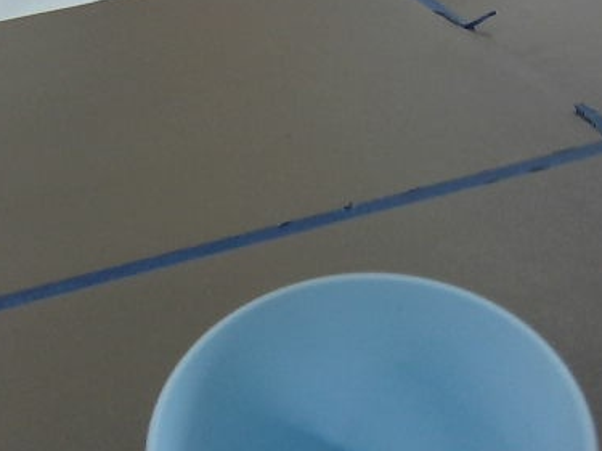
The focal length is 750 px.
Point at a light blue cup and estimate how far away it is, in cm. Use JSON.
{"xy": [357, 414], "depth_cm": 18.3}
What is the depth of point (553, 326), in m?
0.26
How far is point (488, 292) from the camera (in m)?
0.28
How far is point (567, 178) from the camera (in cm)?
33.3
